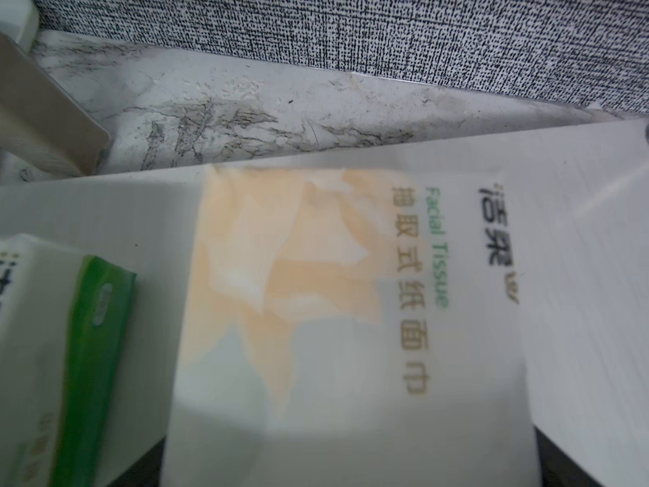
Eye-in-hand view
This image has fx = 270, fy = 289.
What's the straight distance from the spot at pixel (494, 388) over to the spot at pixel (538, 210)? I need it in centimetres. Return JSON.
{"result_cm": 11.9}
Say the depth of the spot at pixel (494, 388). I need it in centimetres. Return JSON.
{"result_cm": 5.3}
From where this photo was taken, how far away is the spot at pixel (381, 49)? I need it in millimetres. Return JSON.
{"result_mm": 266}
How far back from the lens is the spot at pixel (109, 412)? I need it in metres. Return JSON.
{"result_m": 0.119}
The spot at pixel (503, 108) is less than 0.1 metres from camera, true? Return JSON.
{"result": false}
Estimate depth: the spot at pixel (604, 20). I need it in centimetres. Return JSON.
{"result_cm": 22.5}
